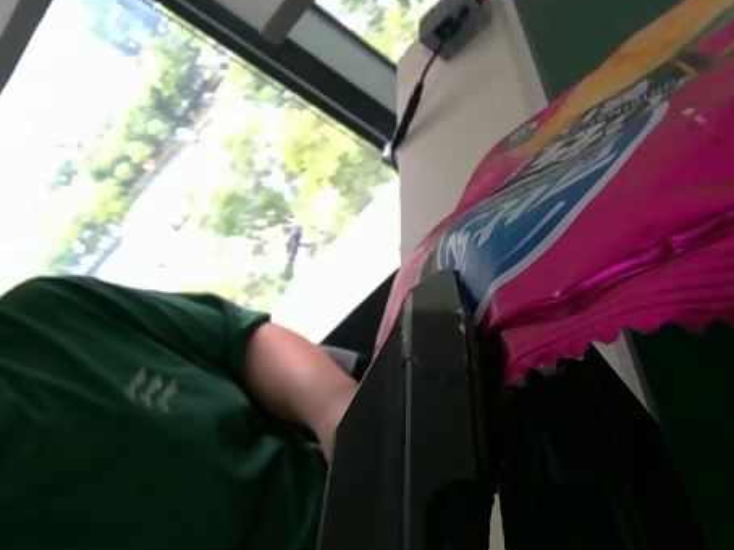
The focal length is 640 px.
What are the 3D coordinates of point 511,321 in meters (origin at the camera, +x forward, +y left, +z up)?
(0.069, -0.016, -0.005)

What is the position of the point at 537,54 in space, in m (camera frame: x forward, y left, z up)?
(0.287, -0.080, 0.104)

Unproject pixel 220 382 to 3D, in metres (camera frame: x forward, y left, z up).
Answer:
(0.693, 0.154, -0.114)

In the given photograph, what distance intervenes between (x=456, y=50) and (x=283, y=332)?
0.378 meters

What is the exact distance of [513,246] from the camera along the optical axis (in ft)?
0.267

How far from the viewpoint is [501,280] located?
7.6 cm

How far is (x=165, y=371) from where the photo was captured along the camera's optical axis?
65.3cm

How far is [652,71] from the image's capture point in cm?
12.1

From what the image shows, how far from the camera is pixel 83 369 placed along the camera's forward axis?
23.58 inches

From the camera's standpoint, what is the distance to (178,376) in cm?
65.9

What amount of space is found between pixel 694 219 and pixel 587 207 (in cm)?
1.6

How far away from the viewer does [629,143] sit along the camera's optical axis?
8.1 centimetres

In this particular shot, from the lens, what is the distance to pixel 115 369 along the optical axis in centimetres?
62.1

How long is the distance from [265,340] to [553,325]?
0.703 metres

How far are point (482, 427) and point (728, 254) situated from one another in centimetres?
2.8

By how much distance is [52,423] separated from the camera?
552mm
